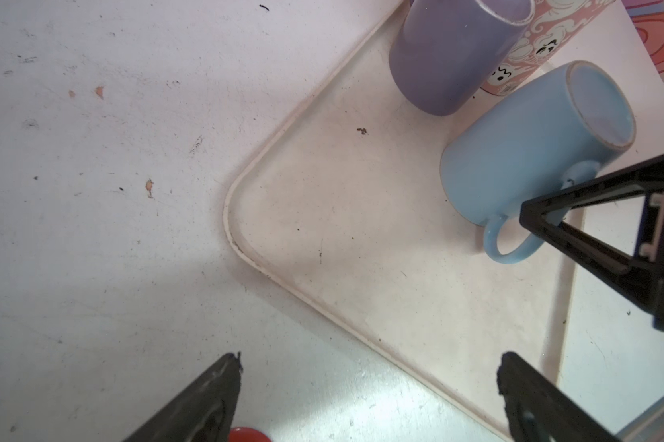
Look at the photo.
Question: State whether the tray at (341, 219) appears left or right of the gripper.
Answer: left

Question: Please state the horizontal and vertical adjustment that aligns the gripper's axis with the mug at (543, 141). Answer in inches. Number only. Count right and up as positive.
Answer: (4, 2)

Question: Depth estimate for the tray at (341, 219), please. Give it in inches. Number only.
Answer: 7

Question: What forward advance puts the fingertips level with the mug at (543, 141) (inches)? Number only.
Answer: 4

